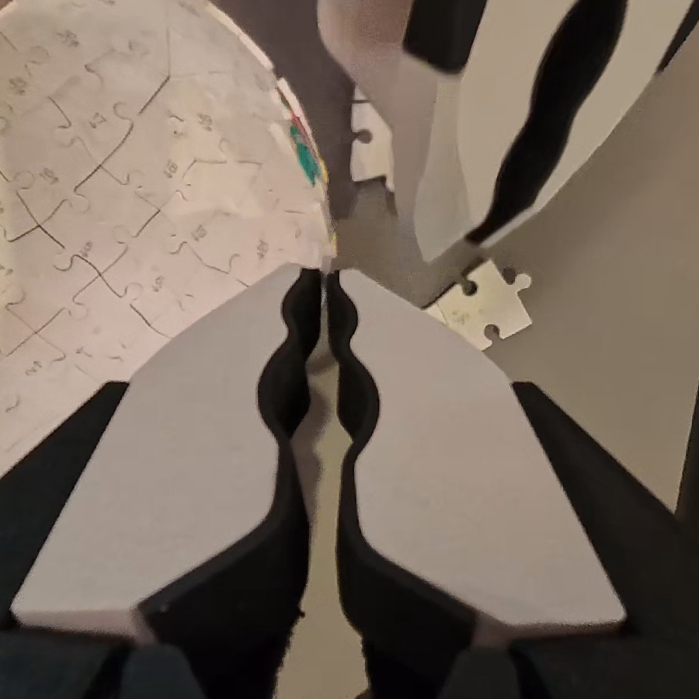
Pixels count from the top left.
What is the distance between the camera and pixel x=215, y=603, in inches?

2.6 in.

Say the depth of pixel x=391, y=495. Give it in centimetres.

7.7 cm.

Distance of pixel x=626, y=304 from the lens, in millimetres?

240 mm.

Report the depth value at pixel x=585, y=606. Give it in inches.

2.6 in.

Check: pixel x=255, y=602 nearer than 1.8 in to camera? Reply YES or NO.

NO.

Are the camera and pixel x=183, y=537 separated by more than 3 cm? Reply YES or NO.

YES.

